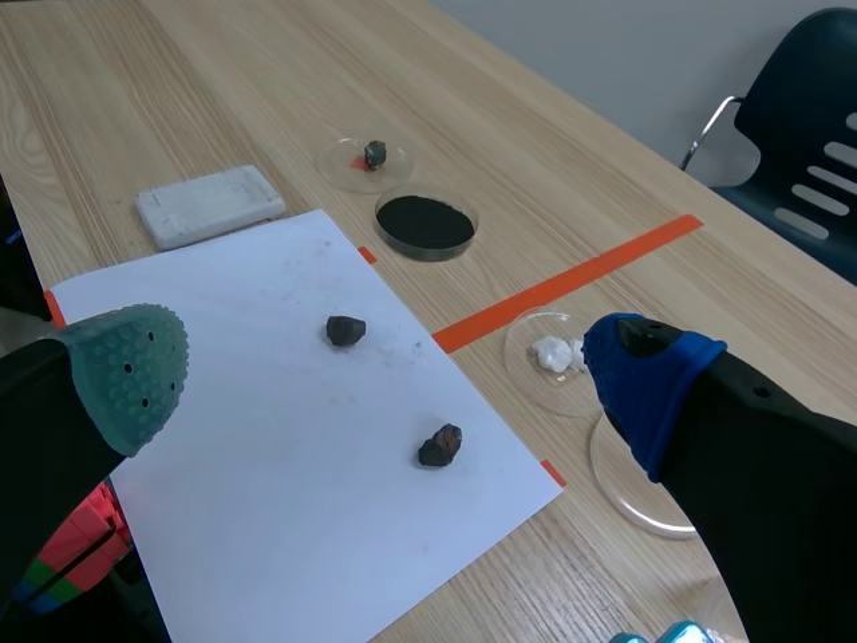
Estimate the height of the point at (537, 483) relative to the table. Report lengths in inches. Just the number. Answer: 0.0
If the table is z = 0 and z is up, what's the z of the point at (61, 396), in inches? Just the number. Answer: 8.4
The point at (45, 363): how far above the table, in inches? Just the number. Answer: 8.7
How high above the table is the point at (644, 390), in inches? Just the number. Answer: 8.5
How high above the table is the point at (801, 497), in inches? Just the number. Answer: 9.2
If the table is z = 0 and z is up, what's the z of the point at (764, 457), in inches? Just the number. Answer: 9.1
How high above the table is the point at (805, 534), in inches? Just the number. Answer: 9.1
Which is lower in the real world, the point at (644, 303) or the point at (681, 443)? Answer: point at (644, 303)
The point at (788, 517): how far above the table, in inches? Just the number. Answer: 9.0
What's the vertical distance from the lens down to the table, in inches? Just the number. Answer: 11.5
